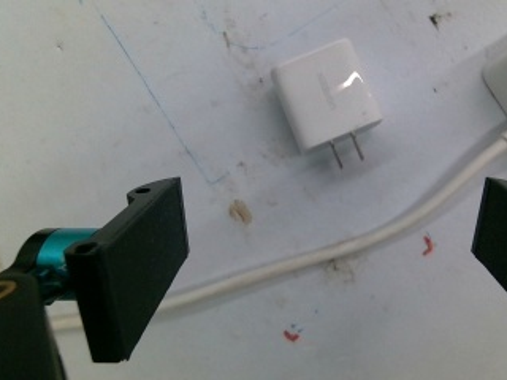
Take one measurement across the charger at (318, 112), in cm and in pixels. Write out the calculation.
Physical span ≈ 4.5 cm
Endpoints: (290, 124), (369, 91)
Span in pixels = √((369 - 290)² + (124 - 91)²) = 86 px
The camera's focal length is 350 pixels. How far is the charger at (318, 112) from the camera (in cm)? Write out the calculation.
Distance from the camera = focal length · physical span / span in pixels = 350 · 4.5 / 86 = 18.3 cm
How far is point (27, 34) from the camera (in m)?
0.213
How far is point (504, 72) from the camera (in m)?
0.186
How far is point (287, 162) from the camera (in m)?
0.207
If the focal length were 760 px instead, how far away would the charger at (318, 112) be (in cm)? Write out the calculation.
Distance from the camera = focal length · physical span / span in pixels = 760 · 4.5 / 86 = 39.8 cm
